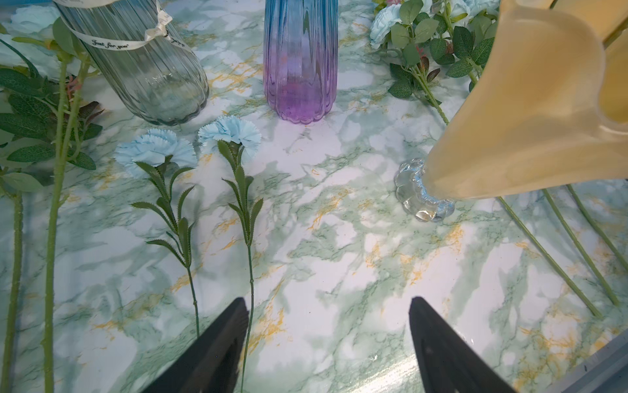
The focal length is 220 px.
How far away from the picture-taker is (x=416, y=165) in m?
0.325

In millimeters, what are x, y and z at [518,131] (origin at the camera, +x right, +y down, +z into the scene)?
(128, -33, 145)

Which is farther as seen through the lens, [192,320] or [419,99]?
[419,99]

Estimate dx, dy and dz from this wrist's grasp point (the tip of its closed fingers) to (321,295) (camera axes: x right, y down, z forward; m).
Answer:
(-0.004, 0.072, 0.164)

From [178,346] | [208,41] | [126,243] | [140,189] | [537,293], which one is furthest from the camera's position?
[208,41]

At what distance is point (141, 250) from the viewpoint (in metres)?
0.249

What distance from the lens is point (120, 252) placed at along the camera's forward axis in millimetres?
246

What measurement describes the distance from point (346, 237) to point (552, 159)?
0.203 m

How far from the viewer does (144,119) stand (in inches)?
11.42

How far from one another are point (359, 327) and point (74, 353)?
0.937 ft

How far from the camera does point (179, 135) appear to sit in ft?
1.002

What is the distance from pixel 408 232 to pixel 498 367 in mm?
173

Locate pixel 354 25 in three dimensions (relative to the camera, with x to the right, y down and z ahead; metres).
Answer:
(0.058, -0.291, 0.430)

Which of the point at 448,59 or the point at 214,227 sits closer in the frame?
the point at 214,227

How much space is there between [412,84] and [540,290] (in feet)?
1.134

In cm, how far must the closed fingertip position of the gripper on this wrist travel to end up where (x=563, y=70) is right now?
16.5

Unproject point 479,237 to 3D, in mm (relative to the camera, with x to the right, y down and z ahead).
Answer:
(219, 70, 312)

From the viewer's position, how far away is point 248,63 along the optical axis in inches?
14.29

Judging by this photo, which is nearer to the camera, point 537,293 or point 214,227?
point 214,227

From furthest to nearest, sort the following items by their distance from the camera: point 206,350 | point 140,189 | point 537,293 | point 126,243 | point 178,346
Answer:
1. point 537,293
2. point 140,189
3. point 126,243
4. point 178,346
5. point 206,350

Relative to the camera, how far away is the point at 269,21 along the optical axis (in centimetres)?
24.3

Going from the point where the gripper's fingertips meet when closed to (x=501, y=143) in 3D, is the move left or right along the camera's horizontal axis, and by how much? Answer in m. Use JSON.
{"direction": "right", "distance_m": 0.128}

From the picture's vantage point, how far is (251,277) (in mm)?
239

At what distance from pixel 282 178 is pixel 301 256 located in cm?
10.0

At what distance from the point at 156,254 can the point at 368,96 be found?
1.193 ft

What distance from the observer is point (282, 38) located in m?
0.245

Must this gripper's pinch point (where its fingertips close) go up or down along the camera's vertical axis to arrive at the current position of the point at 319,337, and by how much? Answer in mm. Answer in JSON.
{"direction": "down", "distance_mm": 109}
